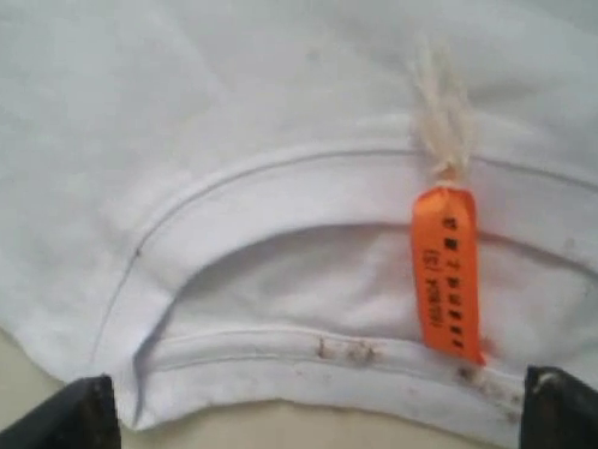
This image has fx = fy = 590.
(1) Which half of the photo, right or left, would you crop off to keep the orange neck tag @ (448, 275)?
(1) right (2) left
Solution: 2
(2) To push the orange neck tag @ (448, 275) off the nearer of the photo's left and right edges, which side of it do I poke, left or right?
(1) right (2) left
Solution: 2
